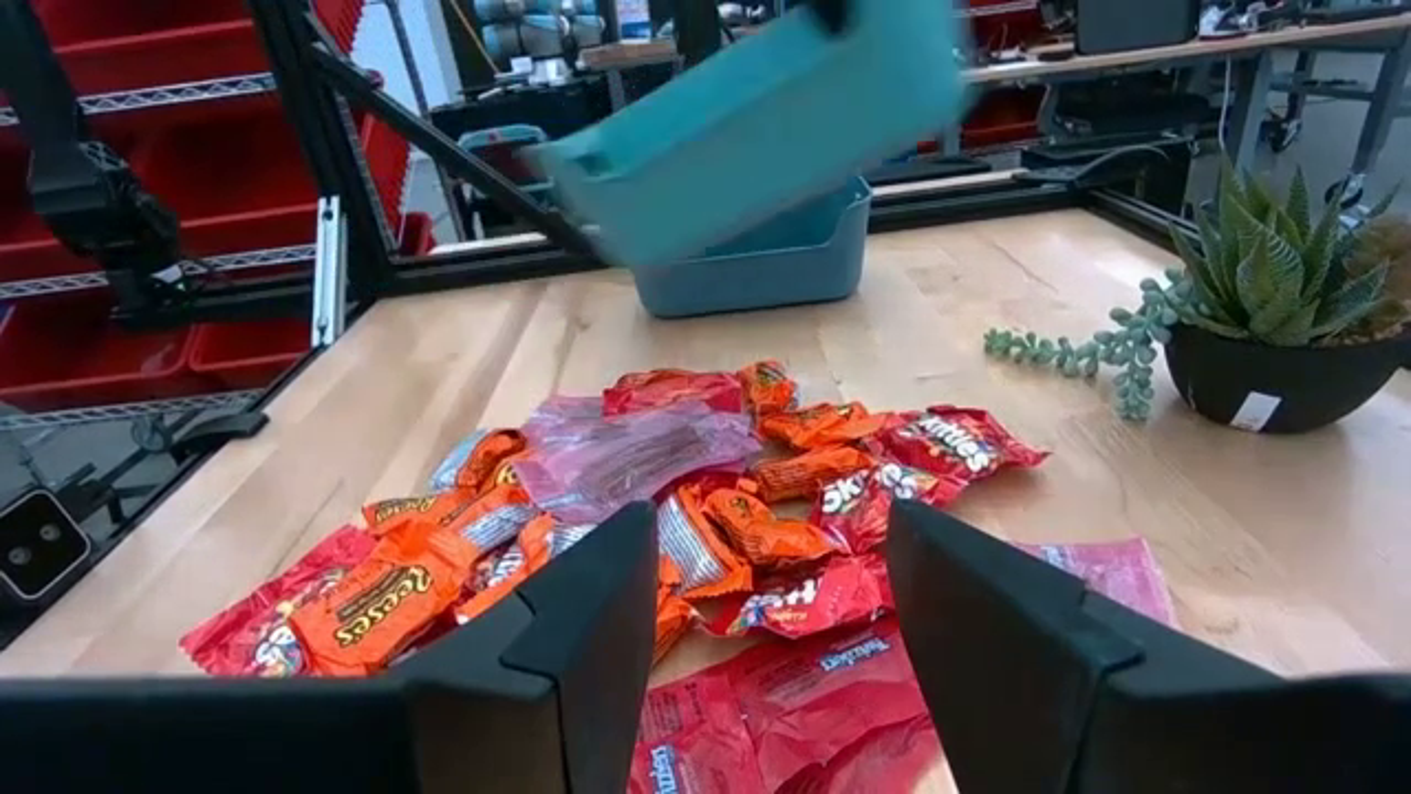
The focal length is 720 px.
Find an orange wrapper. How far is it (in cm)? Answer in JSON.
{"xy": [790, 477], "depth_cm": 33.8}
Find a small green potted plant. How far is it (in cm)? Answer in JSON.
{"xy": [1275, 320], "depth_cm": 31.2}
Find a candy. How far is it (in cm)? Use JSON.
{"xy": [834, 596], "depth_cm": 26.9}
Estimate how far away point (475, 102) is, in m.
2.794
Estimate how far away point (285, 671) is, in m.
0.268
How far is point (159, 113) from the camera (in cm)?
155.4
